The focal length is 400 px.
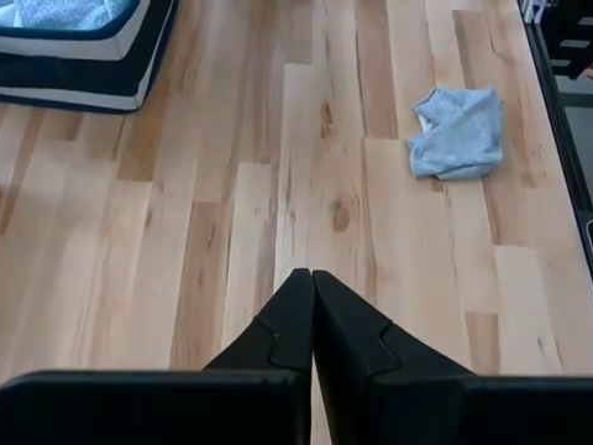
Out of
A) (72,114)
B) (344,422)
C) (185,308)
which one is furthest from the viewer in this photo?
(72,114)

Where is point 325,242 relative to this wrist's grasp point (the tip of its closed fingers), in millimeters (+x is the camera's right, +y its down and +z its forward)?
(25, 0, 294)

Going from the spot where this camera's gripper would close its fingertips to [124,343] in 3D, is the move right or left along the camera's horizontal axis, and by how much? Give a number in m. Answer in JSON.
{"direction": "left", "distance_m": 0.158}

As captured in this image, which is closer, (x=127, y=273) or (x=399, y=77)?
(x=127, y=273)

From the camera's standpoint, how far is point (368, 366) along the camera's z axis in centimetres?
6.1

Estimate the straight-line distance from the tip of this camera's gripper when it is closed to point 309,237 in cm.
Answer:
29.4

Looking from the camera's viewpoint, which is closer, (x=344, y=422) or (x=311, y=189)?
(x=344, y=422)

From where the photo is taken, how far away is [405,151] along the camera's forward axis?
45.5 centimetres

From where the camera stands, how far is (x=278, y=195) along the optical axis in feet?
1.375

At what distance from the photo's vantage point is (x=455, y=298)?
1.289ft

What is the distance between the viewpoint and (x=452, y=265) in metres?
0.406

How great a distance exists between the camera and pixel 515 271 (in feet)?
1.346

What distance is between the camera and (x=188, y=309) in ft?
1.195

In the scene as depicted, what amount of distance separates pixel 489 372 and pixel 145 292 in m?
0.324

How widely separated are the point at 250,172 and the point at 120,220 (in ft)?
0.465

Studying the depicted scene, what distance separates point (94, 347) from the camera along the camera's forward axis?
343mm

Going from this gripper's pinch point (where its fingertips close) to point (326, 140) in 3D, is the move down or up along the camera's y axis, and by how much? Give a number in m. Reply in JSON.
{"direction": "up", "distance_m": 0.112}

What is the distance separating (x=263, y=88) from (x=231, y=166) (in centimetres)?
11.3

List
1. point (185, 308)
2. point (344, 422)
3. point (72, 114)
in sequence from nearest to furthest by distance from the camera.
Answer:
point (344, 422) < point (185, 308) < point (72, 114)

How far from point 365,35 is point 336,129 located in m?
0.156

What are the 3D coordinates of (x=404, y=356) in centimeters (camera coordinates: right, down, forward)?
(1.7, 2.1, 6.3)

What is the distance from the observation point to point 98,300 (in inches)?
14.14

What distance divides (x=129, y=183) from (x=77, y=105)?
11.3cm

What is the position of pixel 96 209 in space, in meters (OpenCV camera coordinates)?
(-0.203, -0.013, 0.394)

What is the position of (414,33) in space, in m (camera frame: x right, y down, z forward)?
(0.153, -0.246, 0.531)

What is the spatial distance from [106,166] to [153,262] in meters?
0.123
